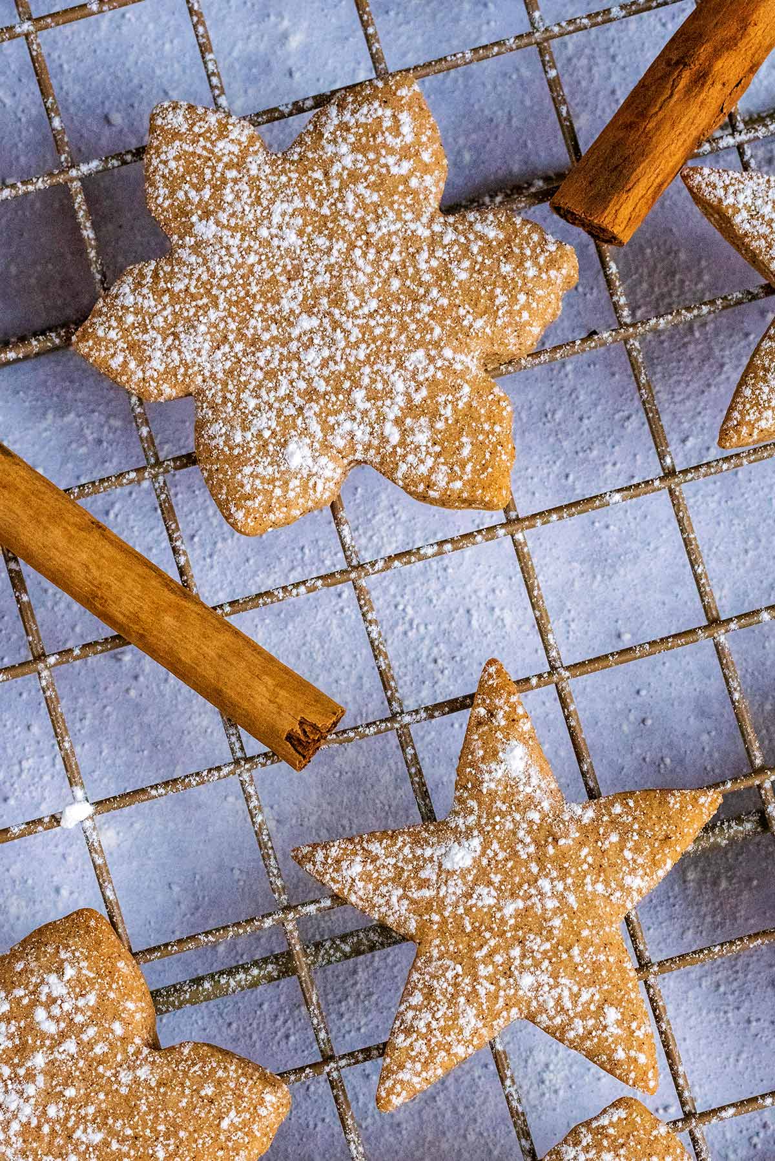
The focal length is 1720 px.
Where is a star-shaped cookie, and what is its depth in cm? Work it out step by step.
Pixel: (329, 308)
Edges: (148, 203), (510, 409)
Size in the image = √((510 - 148)² + (409 - 203)²) = 417 px
Real size ≈ 6.4 cm
Distance = focal length × real size / size in the image = 1720 × 6.4 / 417 = 26.4 cm
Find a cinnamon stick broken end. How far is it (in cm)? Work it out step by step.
Pixel: (586, 222)
Edges: (551, 200), (623, 245)
Size in the image = √((623 - 551)² + (245 - 200)²) = 85 px
Real size ≈ 1.3 cm
Distance = focal length × real size / size in the image = 1720 × 1.3 / 85 = 26.3 cm
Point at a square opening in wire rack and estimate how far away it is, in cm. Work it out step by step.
Pixel: (186, 862)
Edges: (114, 878), (258, 848)
Size in the image = √((258 - 114)² + (878 - 848)²) = 147 px
Real size ≈ 2.6 cm
Distance = focal length × real size / size in the image = 1720 × 2.6 / 147 = 30.4 cm
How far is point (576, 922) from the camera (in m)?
0.261
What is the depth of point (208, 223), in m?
0.262
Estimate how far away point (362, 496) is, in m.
0.304
